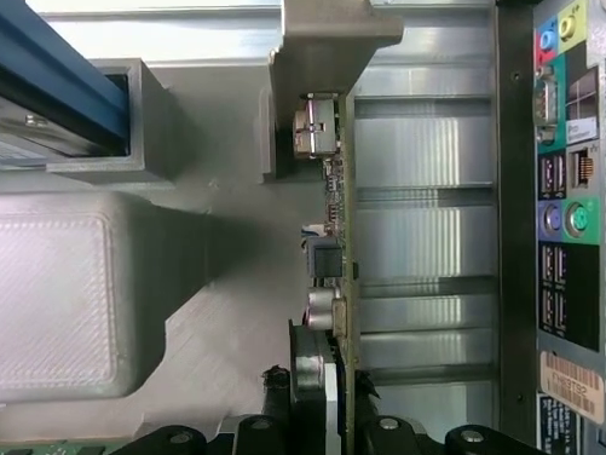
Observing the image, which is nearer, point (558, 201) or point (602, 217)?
point (602, 217)

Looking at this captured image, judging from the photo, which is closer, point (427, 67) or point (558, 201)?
point (558, 201)

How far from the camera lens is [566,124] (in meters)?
0.177

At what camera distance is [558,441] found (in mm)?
199

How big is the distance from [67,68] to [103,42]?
0.098 m

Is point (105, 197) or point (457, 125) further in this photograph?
point (457, 125)

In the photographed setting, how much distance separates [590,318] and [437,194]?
78 mm

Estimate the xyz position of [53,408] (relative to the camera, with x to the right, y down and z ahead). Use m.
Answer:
(-0.106, 0.077, 0.198)

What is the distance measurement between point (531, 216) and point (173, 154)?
15.0 centimetres

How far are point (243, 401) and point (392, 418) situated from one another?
0.352ft

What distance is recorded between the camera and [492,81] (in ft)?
0.670

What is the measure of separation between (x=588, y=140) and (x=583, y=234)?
0.106 ft

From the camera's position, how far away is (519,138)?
0.197 m

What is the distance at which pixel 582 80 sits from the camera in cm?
16.8

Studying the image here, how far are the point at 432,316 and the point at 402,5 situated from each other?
0.452 feet

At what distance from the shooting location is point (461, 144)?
21.3cm

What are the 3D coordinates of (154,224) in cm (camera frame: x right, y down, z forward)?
(-2.3, 0.0, 7.4)

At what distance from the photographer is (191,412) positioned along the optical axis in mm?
202

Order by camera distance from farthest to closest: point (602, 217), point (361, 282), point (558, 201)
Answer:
point (361, 282)
point (558, 201)
point (602, 217)

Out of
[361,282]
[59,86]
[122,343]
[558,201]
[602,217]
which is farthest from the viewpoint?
[361,282]

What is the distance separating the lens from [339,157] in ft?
0.412

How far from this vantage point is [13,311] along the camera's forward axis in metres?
0.060

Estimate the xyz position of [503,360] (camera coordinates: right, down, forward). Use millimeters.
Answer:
(85, 56, 201)
